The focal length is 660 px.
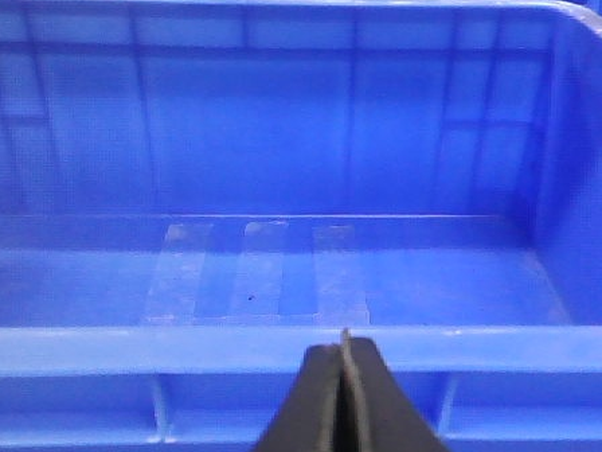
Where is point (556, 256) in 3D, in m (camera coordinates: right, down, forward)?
(0.159, 0.019, 0.402)

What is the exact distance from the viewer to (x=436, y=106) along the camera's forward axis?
1.415 ft

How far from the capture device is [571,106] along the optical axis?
1.257 feet

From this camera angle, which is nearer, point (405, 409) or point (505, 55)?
point (405, 409)

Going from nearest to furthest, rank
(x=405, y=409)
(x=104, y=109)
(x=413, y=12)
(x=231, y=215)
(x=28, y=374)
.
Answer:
1. (x=405, y=409)
2. (x=28, y=374)
3. (x=413, y=12)
4. (x=104, y=109)
5. (x=231, y=215)

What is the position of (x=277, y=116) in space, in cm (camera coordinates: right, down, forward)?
(-1.6, -7.3, 43.8)

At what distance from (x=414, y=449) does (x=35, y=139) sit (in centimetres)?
42.6

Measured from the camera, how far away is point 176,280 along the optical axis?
41.7 centimetres

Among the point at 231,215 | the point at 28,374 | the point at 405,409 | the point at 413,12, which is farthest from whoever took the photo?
the point at 231,215

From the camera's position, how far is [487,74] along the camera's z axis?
0.419m

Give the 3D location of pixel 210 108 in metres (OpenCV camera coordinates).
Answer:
(-0.059, -0.077, 0.436)

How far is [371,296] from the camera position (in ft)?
1.309

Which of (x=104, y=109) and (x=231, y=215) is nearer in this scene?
(x=104, y=109)

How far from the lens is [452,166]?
1.489 feet

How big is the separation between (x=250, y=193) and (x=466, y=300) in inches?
6.70

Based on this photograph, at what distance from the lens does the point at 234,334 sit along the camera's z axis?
6.20 inches

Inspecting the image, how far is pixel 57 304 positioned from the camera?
1.312 feet

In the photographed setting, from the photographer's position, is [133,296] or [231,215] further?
[231,215]

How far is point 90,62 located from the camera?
0.422 metres

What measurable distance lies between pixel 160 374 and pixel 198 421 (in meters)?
0.021

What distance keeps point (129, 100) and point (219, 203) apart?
9.3 cm

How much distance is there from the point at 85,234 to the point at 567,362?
14.88 inches

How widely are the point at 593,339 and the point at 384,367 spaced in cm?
7.8
